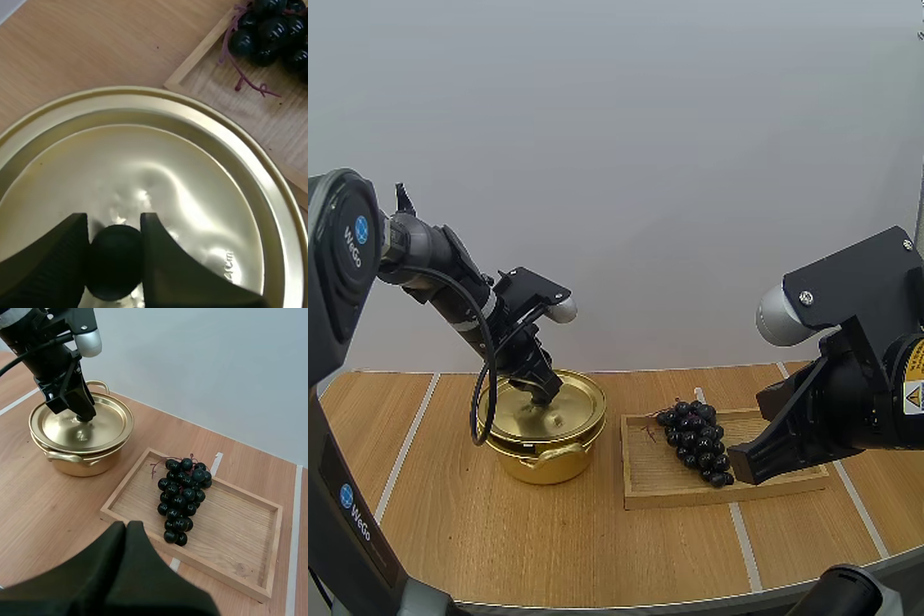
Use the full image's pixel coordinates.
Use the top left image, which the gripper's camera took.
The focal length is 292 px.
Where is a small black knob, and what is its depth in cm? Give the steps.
Position in the image: (113, 270)
Edges: (114, 225), (114, 300)
Size in pixels = 300 - 225 = 75 px
Actual size ≈ 2.9 cm
Depth = focal length · actual size / size in pixels = 292 · 2.9 / 75 = 11.3 cm
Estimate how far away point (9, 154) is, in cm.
14.6
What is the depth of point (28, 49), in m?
0.242
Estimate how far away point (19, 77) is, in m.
0.236
